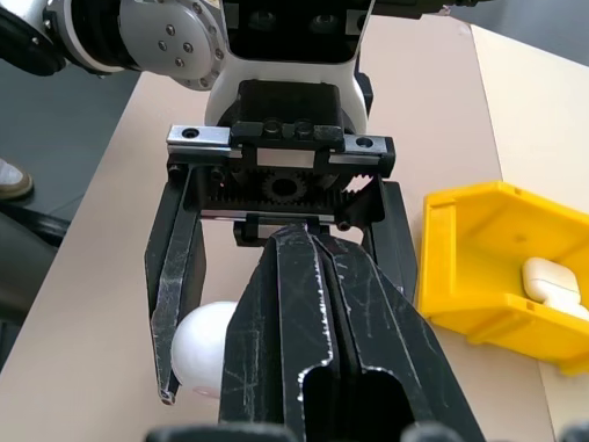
Q: What depth would a depth sensor at the camera report for the yellow plastic bin at (517, 276), in centimeters?
A: 38.9
Q: How far would I have to move to get from the spot at pixel (362, 335) to the yellow plastic bin at (517, 276) in a straight line, in centimeters?
A: 37.3
Q: Camera distance of the spot at pixel (35, 362), in centimeters?
A: 26.7
